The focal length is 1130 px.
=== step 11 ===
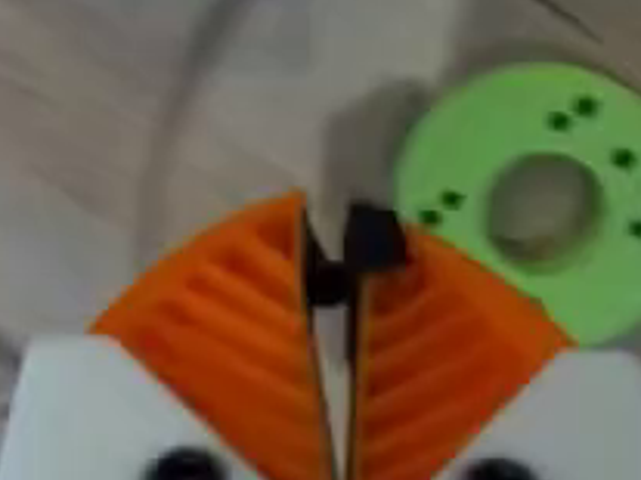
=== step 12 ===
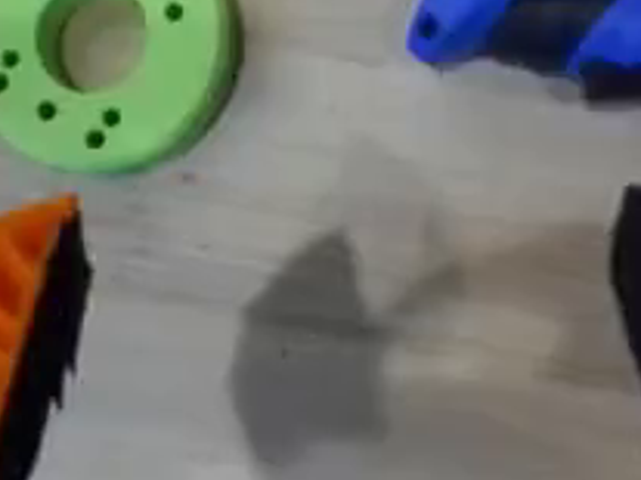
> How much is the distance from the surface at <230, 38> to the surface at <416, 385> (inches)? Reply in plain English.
Around 5.0 inches.
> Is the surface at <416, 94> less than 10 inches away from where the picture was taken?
no
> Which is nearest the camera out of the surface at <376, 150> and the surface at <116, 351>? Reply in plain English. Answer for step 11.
The surface at <116, 351>, I think.
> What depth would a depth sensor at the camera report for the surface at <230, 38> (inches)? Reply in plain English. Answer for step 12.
Somewhere near 14.4 inches.
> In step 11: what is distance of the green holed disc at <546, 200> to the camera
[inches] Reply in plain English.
That's 13.9 inches.
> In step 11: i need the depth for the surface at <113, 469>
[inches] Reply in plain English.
It's about 4.4 inches away.
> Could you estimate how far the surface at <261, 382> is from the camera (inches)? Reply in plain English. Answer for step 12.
Approximately 14.6 inches.
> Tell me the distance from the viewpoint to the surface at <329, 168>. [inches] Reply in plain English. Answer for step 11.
About 14.1 inches.
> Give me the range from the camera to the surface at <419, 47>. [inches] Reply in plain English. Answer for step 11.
The depth is 13.7 inches.
